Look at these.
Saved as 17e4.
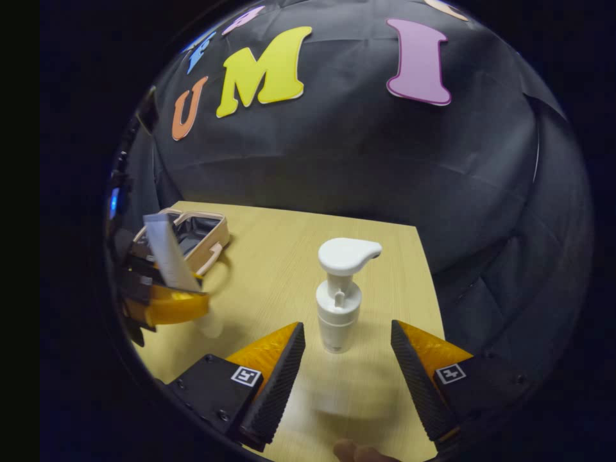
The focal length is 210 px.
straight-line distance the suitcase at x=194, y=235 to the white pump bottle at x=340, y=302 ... 55 centimeters
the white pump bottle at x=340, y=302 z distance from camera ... 18 centimeters
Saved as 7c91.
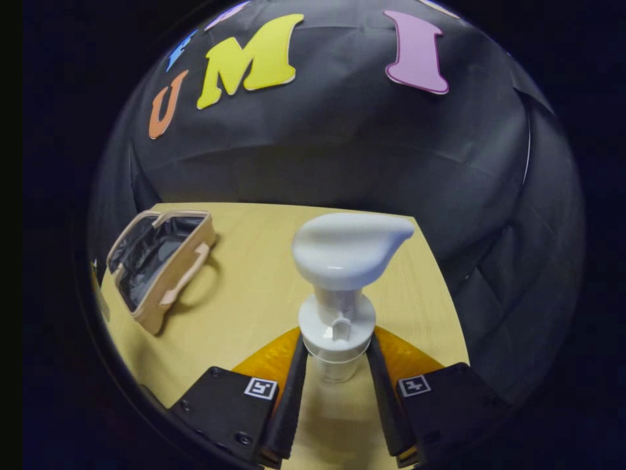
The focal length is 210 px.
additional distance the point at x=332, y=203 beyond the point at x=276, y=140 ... 10 centimeters
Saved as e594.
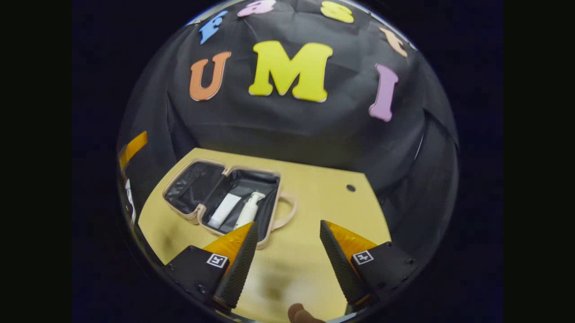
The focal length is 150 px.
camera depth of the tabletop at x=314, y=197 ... 60 centimeters
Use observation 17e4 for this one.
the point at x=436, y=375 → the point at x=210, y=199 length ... 94 centimeters
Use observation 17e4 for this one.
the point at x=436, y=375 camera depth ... 6 centimeters
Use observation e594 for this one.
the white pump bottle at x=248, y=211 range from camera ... 47 centimeters
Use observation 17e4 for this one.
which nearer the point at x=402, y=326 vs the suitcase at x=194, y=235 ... the point at x=402, y=326
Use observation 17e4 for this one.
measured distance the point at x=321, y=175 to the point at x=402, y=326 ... 57 centimeters
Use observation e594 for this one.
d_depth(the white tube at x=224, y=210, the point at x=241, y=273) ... 38 centimeters
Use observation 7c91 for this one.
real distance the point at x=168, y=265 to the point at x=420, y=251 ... 51 centimeters
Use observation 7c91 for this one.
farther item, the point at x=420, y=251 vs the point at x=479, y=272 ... the point at x=479, y=272
